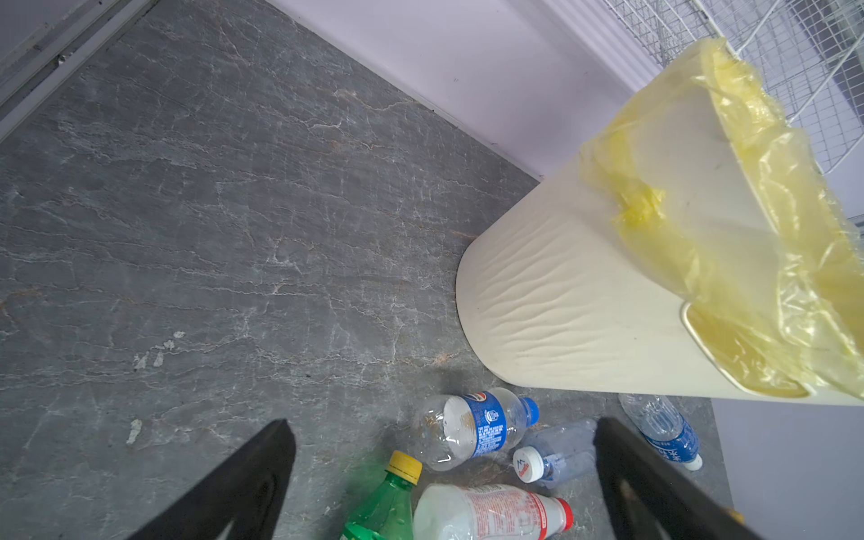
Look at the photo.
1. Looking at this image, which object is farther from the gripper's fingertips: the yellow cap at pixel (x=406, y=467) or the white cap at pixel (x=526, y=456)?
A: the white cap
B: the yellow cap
A
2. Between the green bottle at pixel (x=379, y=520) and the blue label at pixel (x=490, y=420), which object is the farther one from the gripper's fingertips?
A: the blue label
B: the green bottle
A
